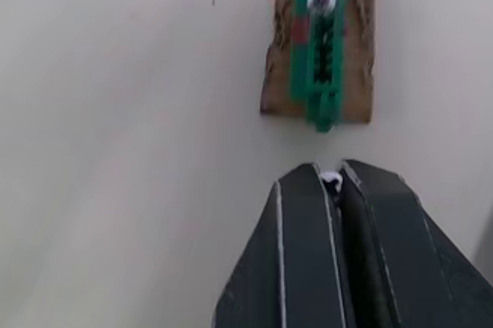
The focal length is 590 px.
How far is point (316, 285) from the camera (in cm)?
6.4
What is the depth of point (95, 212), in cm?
14.0
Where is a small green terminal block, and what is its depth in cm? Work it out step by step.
Pixel: (317, 35)
Edge pixels: (293, 25), (344, 27)
Apparent size = √((344 - 293)² + (27 - 25)²) = 51 px
Physical size ≈ 1.3 cm
Distance from the camera = focal length × physical size / apparent size = 590 × 1.3 / 51 = 15.0 cm
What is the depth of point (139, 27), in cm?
16.0
